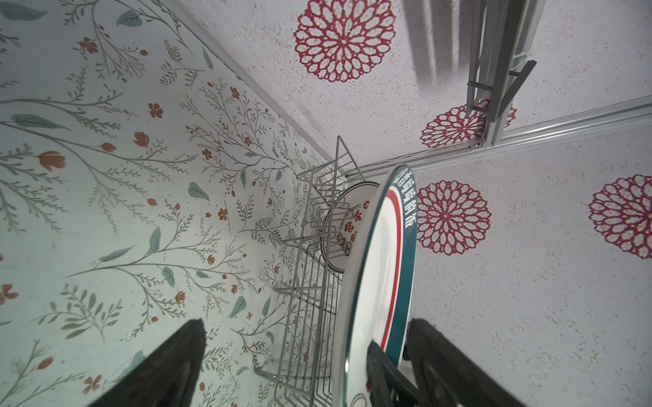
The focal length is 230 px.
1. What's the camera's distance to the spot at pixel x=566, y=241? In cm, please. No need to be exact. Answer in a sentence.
The z-distance from the camera to the spot at pixel x=566, y=241 is 53 centimeters.
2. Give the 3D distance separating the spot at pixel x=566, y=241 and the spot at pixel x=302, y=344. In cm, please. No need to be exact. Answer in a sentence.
distance from the spot at pixel x=566, y=241 to the spot at pixel x=302, y=344 is roughly 64 centimeters
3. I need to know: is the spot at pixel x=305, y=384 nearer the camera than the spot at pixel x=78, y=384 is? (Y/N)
N
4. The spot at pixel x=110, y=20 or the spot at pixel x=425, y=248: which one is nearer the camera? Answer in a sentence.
Looking at the spot at pixel x=110, y=20 and the spot at pixel x=425, y=248, the camera sits closer to the spot at pixel x=110, y=20.
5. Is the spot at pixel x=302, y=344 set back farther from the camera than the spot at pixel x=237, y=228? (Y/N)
Y
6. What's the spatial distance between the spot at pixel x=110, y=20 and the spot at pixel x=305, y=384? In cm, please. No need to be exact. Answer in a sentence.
distance from the spot at pixel x=110, y=20 to the spot at pixel x=305, y=384 is roughly 57 centimeters
